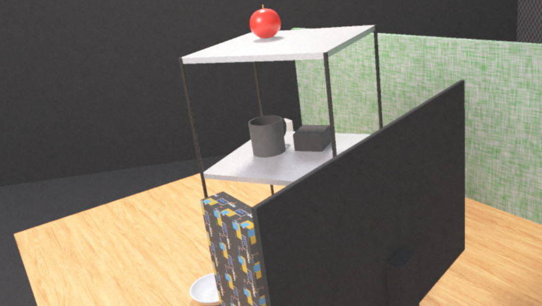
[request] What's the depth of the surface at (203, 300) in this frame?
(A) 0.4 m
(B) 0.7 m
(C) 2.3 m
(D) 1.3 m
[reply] (D)
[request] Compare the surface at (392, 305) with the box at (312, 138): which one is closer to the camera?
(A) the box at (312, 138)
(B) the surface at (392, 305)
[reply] (B)
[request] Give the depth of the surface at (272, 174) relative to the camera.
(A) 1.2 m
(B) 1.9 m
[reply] (A)
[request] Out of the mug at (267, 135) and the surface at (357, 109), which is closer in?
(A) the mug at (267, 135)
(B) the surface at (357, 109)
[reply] (A)
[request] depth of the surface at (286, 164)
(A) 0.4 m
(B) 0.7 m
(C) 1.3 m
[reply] (C)
